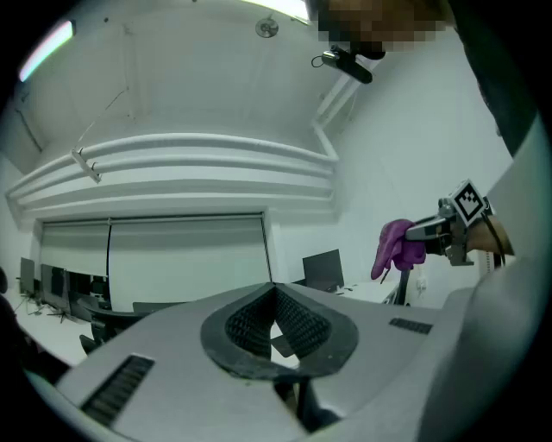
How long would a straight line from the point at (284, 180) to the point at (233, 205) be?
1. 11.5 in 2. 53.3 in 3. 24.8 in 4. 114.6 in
3
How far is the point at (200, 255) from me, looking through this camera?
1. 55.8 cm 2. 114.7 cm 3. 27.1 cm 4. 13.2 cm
2
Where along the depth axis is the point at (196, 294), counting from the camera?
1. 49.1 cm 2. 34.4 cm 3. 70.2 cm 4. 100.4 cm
4
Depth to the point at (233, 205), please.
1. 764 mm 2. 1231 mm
2
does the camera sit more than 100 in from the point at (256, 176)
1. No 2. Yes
1
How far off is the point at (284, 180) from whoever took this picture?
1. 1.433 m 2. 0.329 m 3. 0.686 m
1
